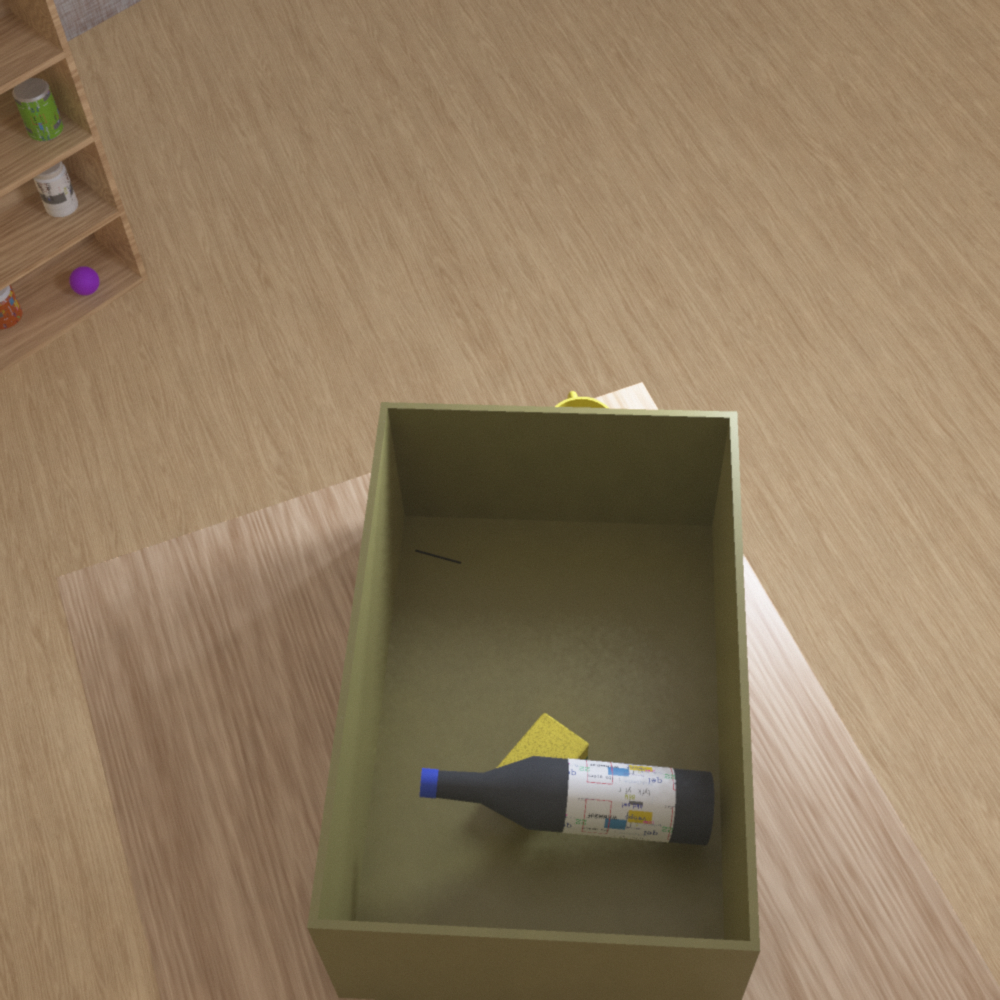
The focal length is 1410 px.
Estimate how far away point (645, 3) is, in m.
3.854
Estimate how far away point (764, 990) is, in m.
1.429
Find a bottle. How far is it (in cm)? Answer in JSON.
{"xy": [588, 797], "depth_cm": 144.0}
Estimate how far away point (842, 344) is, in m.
3.136
